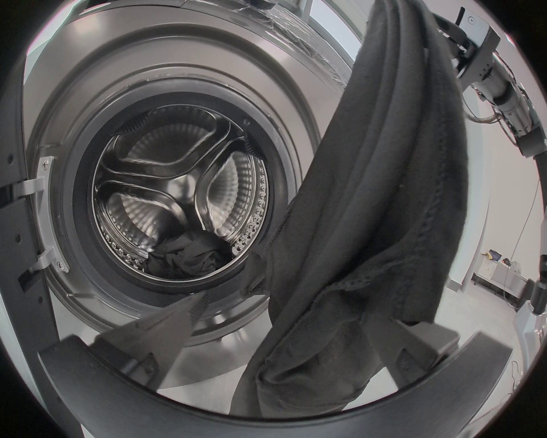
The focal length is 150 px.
Tell me how far into the scene pixel (305, 92) sits, measured from the camera. Report lengths in inches.
7.0
Tell me how far into the scene pixel (248, 180) sits, measured from the camera. Report lengths in inches.
19.5
Tell me how far into the scene pixel (216, 227) sits, measured from the camera. Report lengths in inches.
18.2
Tell me how far into the scene pixel (170, 129) sits, measured from the camera. Report lengths in inches.
12.2
Tell me how far into the scene pixel (228, 91) sits, measured from the camera. Report lengths in inches.
5.0
Tell me how far into the scene pixel (263, 83) sits, measured from the camera. Report lengths in inches.
5.8
